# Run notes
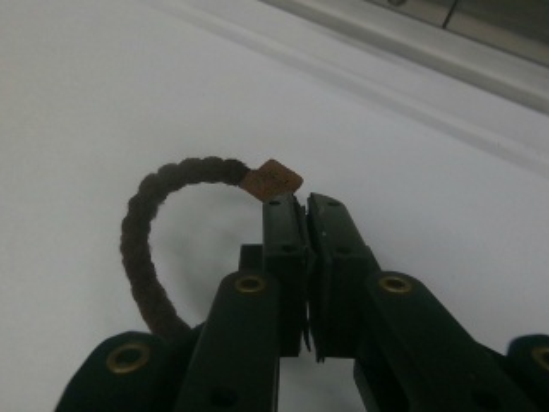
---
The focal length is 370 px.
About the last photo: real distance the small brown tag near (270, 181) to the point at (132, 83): 12 cm
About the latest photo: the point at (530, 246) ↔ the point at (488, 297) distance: 3 cm
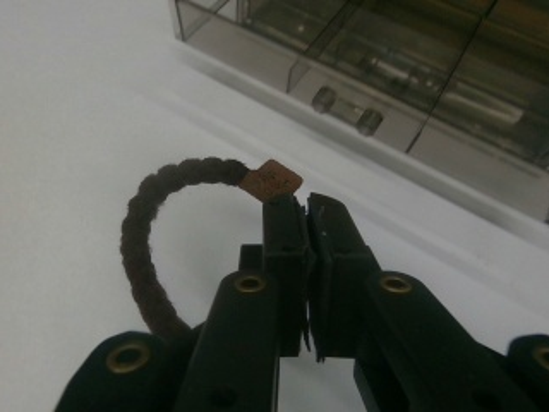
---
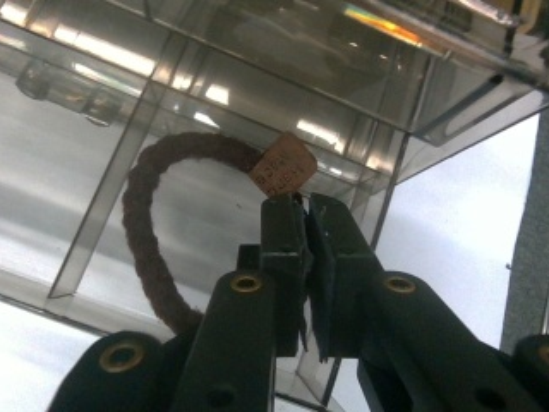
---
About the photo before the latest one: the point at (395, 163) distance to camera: 23 cm
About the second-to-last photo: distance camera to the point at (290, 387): 17 cm
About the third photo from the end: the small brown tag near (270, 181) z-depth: 12 cm
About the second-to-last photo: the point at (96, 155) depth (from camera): 21 cm
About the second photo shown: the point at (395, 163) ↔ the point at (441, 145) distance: 5 cm
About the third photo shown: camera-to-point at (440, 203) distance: 18 cm
